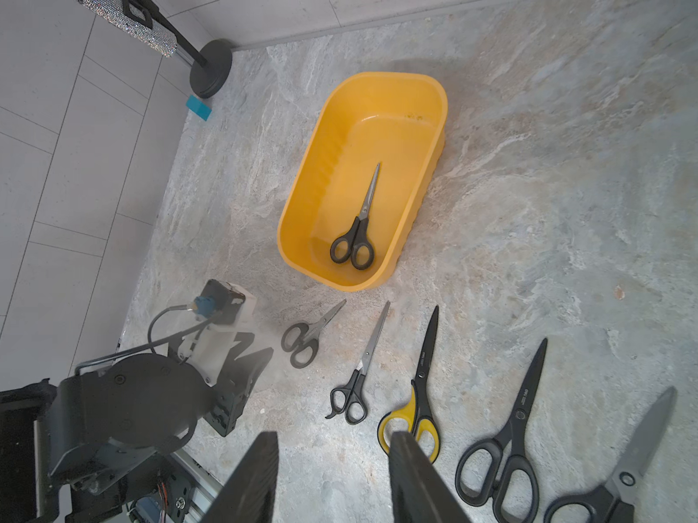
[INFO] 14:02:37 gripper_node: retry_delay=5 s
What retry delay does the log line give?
The retry delay is 5 s.
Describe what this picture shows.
Several pairs of scissors are laid out in a row on a grey marbled surface, with another pair inside a yellow plastic bin, and robot equipment is visible at the left and bottom edges.
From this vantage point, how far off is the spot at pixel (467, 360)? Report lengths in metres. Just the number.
0.334
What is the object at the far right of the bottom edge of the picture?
It is a pair of scissors with dark handles.
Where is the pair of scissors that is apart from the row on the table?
In the yellow bin
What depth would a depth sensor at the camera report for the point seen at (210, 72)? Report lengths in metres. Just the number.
0.644
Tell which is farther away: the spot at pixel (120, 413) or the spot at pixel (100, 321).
spot at pixel (100, 321)
